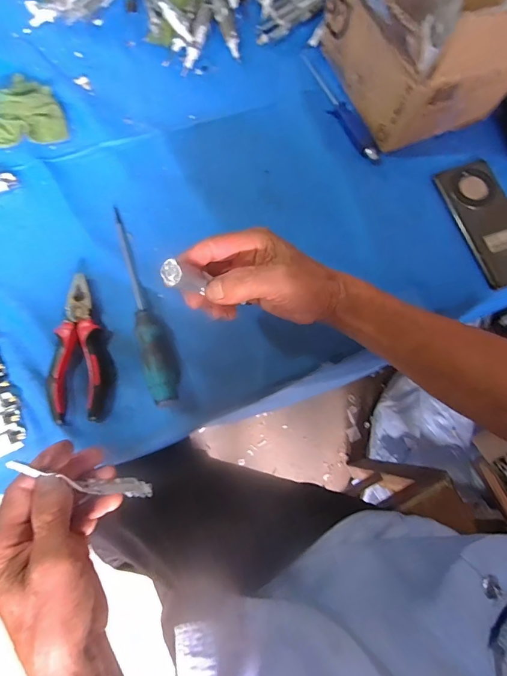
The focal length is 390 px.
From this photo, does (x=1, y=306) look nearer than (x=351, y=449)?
Yes

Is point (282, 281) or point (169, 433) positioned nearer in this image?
point (282, 281)

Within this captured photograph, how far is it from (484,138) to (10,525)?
664mm

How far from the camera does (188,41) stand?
0.507m

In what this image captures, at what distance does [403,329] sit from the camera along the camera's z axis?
0.329 m

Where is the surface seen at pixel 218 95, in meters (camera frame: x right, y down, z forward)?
(-0.047, -0.323, 0.513)

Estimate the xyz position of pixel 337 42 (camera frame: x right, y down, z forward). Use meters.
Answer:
(0.105, -0.371, 0.484)

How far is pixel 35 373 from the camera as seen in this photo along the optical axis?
0.410 metres

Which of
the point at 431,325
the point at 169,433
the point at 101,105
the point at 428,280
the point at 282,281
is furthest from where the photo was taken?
the point at 101,105

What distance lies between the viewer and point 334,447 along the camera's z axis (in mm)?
1005

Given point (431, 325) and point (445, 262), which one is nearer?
point (431, 325)

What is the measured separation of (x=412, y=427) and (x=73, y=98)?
98.1cm

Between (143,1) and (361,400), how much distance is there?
91.9 centimetres

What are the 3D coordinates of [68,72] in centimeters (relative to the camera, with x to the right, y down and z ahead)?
(-24.6, -35.4, 51.4)

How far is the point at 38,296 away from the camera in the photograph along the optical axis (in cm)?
43.3

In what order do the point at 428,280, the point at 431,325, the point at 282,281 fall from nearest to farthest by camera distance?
the point at 282,281 < the point at 431,325 < the point at 428,280

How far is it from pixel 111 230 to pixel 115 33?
0.305 metres

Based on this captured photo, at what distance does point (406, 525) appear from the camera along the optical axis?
44.1cm

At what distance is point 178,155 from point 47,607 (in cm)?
46.5

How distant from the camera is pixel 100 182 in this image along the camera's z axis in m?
0.472

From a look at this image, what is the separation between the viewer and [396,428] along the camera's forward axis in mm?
1003

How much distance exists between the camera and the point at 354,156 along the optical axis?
486 millimetres

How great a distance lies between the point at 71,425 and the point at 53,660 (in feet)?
0.675
